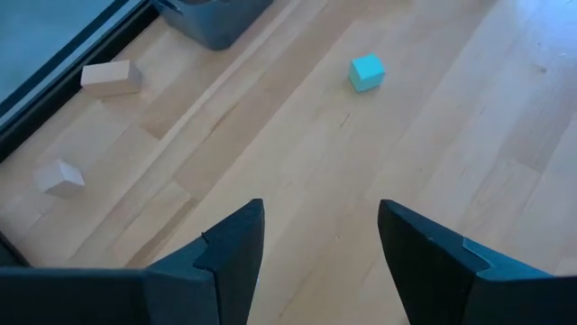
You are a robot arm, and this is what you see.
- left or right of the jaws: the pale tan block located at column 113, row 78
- left
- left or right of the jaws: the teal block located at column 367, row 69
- right
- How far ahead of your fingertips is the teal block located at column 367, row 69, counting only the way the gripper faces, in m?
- ~0.264 metres
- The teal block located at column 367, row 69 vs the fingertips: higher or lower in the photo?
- higher
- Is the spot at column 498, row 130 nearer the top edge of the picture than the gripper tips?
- yes
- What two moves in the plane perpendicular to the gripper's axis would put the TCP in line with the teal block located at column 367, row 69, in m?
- 0.079 metres right / 0.045 metres up
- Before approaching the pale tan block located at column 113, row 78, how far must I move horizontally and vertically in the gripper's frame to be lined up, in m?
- 0.232 metres left / 0.034 metres up
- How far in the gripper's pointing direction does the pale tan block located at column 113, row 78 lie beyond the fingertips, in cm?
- ~27.7 centimetres
